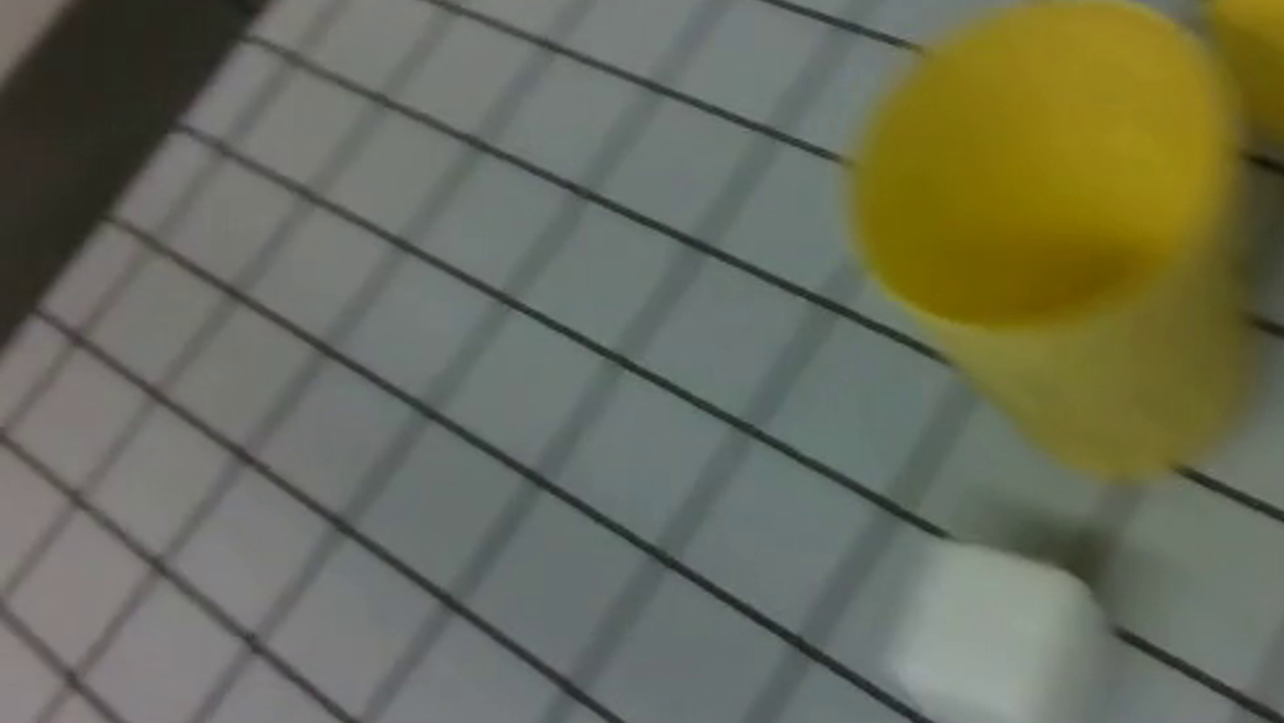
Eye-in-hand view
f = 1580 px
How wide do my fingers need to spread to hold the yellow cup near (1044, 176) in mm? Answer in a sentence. My estimate is 71 mm.
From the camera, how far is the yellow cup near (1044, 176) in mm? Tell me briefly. Looks like 357 mm.
